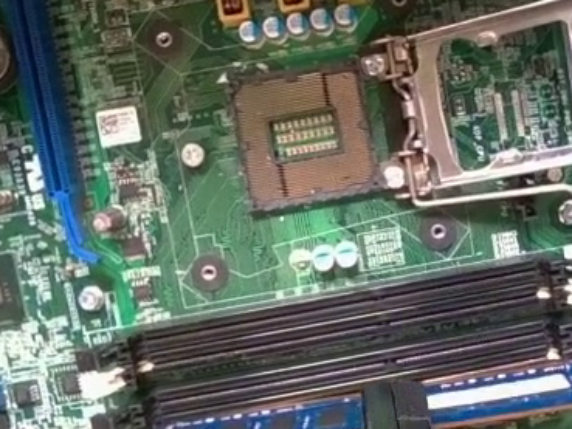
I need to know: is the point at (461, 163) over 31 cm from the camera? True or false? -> False.
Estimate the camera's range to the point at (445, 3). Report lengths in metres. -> That's 0.190 m.
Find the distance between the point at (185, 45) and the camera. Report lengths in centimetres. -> Roughly 19.7 cm from the viewpoint.
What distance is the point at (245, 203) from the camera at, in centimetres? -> Maybe 19.8 cm.
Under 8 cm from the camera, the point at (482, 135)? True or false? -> False.
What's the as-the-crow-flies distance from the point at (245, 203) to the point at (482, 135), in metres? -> I get 0.079 m.
